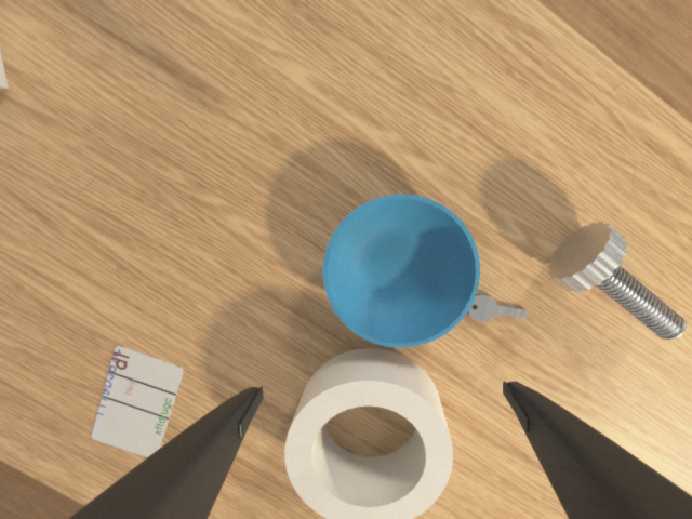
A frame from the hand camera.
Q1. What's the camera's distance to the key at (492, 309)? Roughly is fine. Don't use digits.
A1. Twenty-six centimetres.

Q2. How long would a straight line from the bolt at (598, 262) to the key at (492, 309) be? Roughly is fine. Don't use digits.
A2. Eight centimetres.

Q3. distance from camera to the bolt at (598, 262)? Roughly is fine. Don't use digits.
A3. Twenty-one centimetres.

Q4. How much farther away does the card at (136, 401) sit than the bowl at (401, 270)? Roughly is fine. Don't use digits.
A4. Four centimetres.

